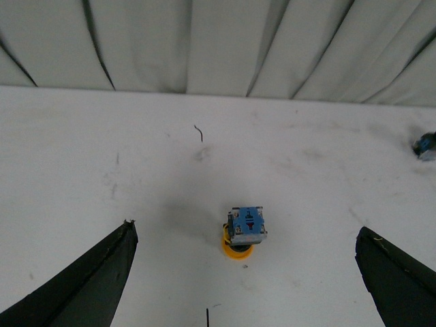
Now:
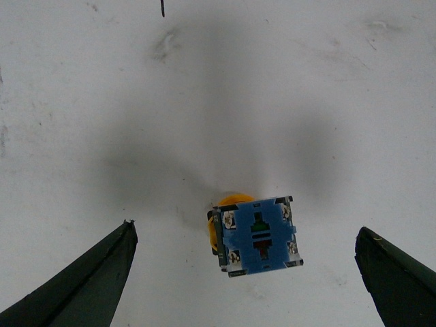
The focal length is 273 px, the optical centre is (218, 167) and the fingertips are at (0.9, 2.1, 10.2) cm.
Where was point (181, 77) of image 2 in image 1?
[209, 169]
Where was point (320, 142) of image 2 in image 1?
[282, 206]
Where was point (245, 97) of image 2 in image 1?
[242, 181]
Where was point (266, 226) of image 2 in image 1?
[251, 217]
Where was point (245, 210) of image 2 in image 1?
[243, 209]
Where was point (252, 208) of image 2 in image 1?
[246, 209]
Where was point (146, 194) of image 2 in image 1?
[186, 225]
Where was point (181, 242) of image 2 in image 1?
[204, 252]
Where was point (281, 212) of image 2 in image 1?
[257, 212]
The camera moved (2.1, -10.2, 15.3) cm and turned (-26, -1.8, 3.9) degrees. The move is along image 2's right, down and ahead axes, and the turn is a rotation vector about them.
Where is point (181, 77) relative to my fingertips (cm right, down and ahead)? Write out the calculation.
In image 1: (209, 169)
Lens distortion: small
With the camera's turn undone = (209, 169) rotated by (26, 1.8, -3.9) degrees = (213, 37)
Parallax in y = 37 − 77 = -40 px
Pixels from centre = 37 − 167 = -130 px
Depth = (focal length × move down − pixels from centre × move ahead) ÷ parallax = (273 × (-10.2) − (-130) × 15.3) ÷ (-40) = (-2784.6 − (-1989)) ÷ (-40) = -795.6 ÷ (-40) = 19.9 cm
Right of the camera = (x − centre x) × depth ÷ focal length = (181 − 218) × 19.9 ÷ 273 = -2.7 cm
Down from the camera = (y − centre y) × depth ÷ focal length = (77 − 167) × 19.9 ÷ 273 = -6.6 cm
Offset = (right, down, depth) − fingertips = (-2.7, -6.6, 19.9) − (0.9, 2.1, 10.2) = (-3.6, -8.7, 9.7) cm
Would the fingertips close on that exact spot? no
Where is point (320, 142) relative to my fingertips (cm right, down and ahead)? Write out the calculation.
In image 1: (282, 206)
Lens distortion: small
With the camera's turn undone = (282, 206) rotated by (26, 1.8, -3.9) degrees = (293, 74)
Parallax in y = 74 − 142 = -68 px
Pixels from centre = 74 − 167 = -93 px
Depth = (focal length × move down − pixels from centre × move ahead) ÷ parallax = (273 × (-10.2) − (-93) × 15.3) ÷ (-68) = (-2784.6 − (-1422.9)) ÷ (-68) = -1361.7 ÷ (-68) = 20.0 cm
Right of the camera = (x − centre x) × depth ÷ focal length = (320 − 218) × 20.0 ÷ 273 = 7.5 cm
Down from the camera = (y − centre y) × depth ÷ focal length = (142 − 167) × 20.0 ÷ 273 = -1.8 cm
Offset = (right, down, depth) − fingertips = (7.5, -1.8, 20.0) − (0.9, 2.1, 10.2) = (6.6, -3.9, 9.8) cm
Would the fingertips close on that exact spot? no
